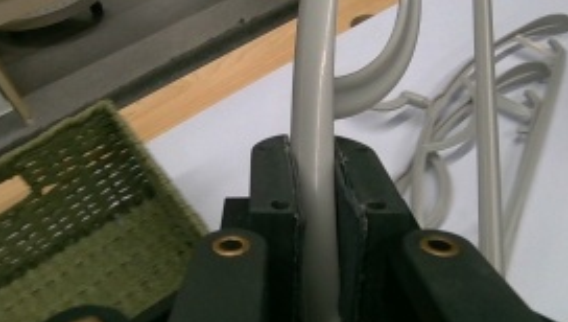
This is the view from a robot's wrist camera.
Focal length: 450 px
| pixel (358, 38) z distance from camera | 22.6 inches |
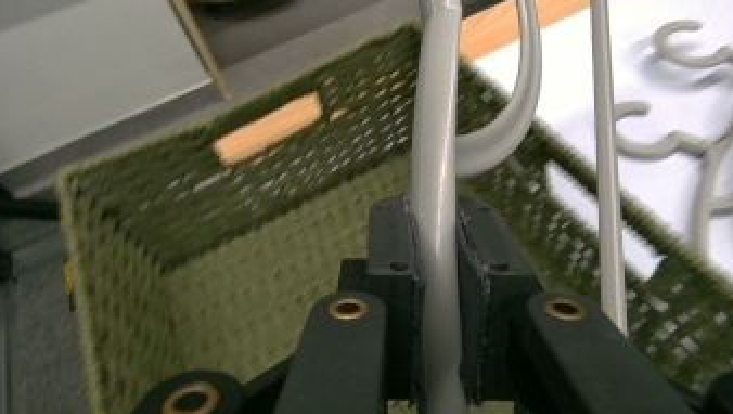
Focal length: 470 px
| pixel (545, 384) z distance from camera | 2.5 inches |
